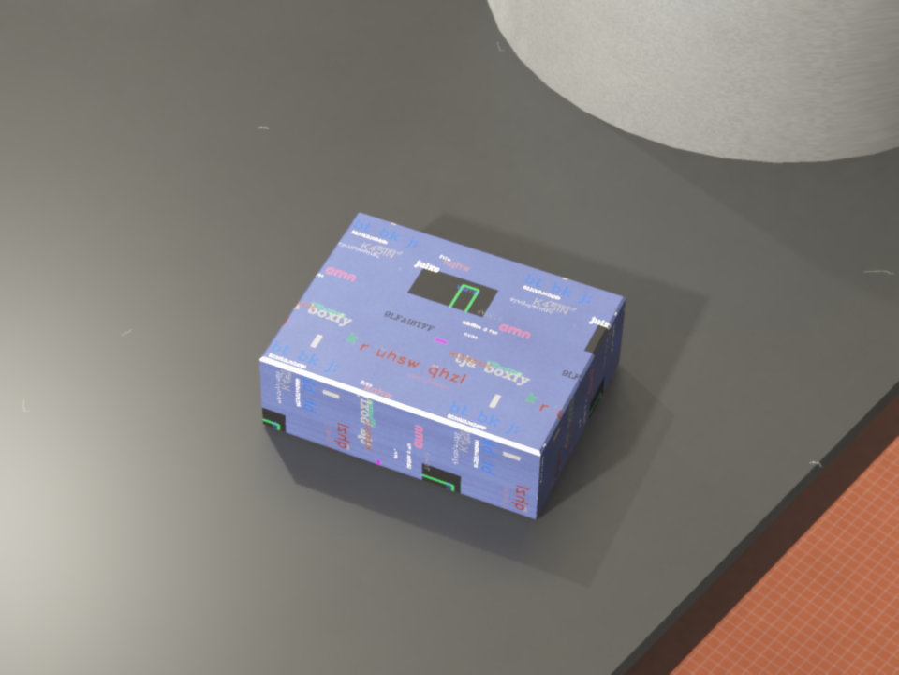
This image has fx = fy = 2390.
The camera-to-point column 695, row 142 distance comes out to 31 inches.
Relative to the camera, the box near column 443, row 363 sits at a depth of 27 inches.
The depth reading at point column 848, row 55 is 30 inches.
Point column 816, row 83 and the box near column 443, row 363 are 7 inches apart.
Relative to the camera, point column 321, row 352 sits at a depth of 27 inches.
